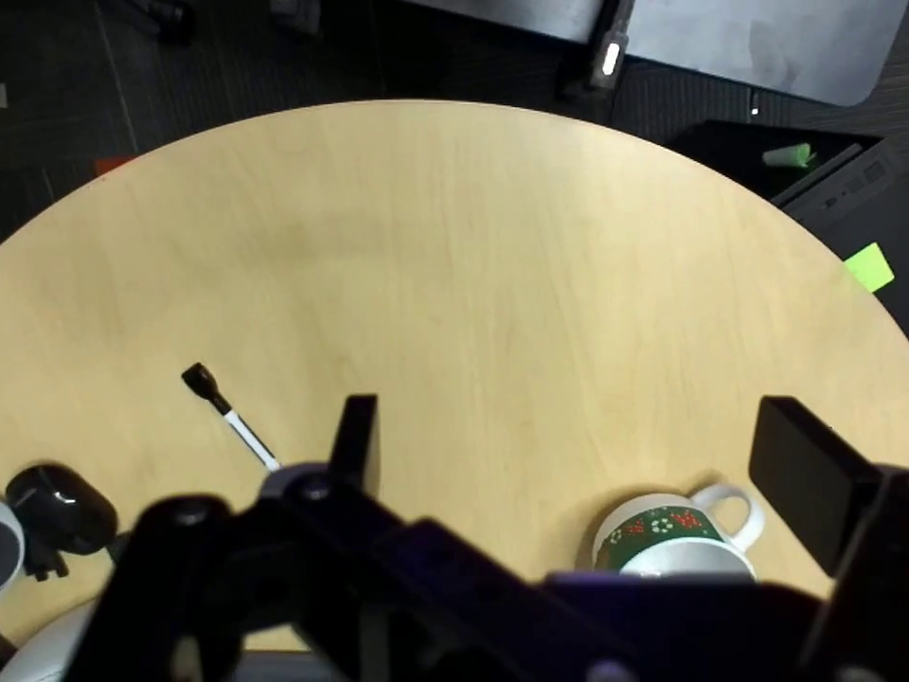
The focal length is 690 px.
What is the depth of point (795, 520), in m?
0.141
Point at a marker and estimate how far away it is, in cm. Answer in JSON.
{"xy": [198, 380], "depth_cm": 56.8}
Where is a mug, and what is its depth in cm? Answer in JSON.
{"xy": [661, 538], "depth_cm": 53.8}
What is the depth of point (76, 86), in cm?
122.7
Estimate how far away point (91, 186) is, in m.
0.513
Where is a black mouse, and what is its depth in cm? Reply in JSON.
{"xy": [63, 510], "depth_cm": 57.5}
